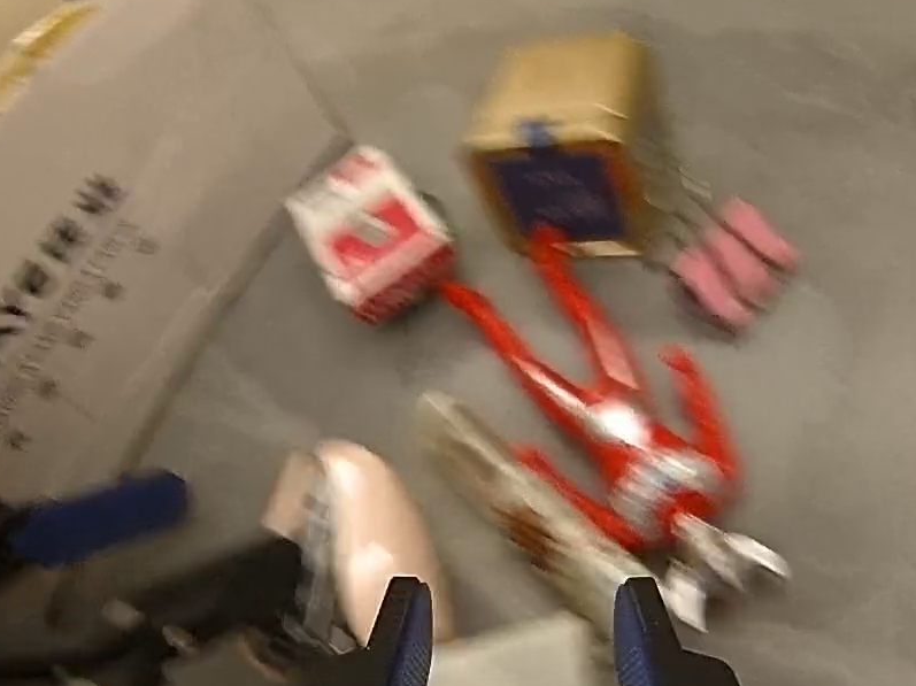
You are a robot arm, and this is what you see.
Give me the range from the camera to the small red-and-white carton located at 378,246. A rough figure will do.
21 centimetres
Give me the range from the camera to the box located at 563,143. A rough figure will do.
17 centimetres
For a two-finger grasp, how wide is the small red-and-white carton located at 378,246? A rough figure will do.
4 centimetres
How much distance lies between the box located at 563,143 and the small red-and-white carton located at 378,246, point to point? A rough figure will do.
7 centimetres
